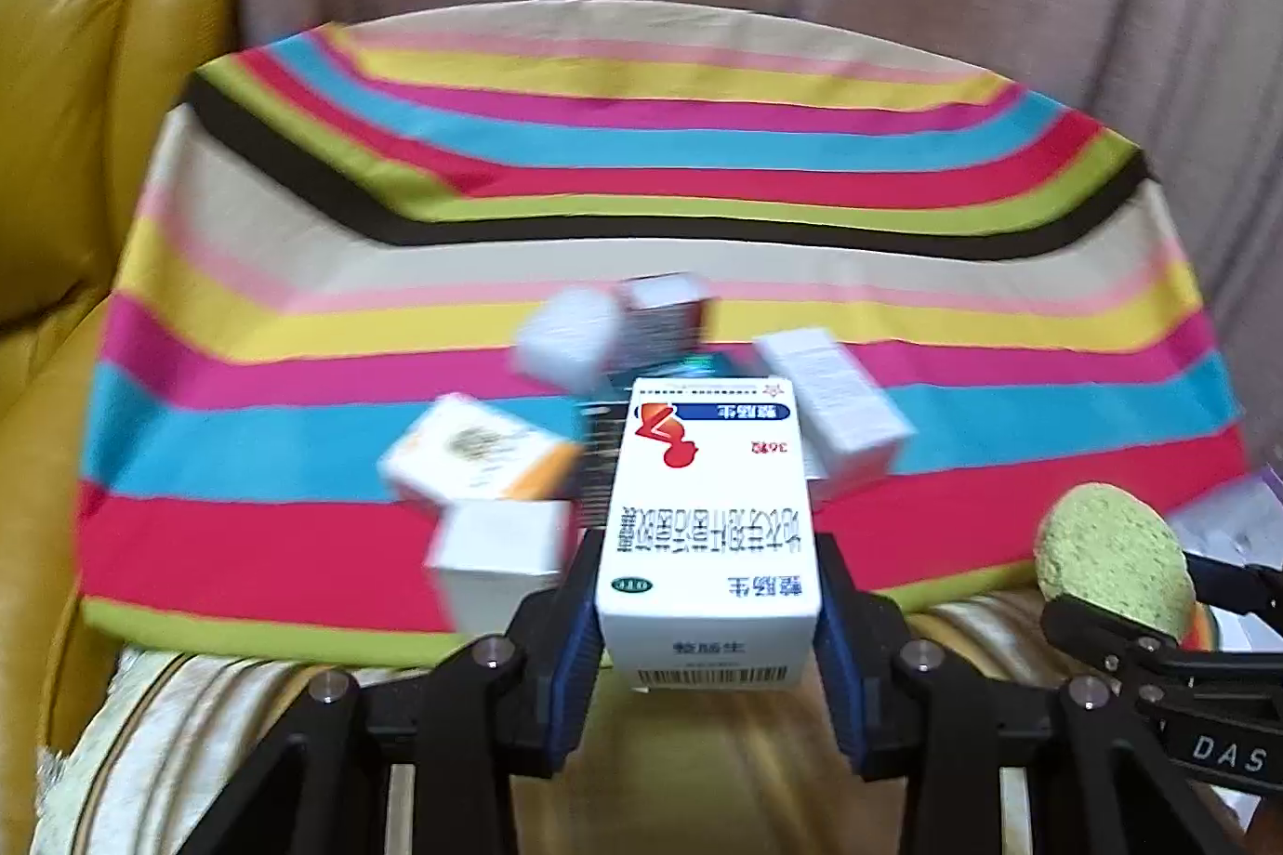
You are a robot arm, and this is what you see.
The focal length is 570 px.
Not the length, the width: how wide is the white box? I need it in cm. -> Roughly 4.1cm.
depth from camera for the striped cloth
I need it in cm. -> Close to 54.6cm.
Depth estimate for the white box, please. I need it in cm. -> 11.0cm or so.
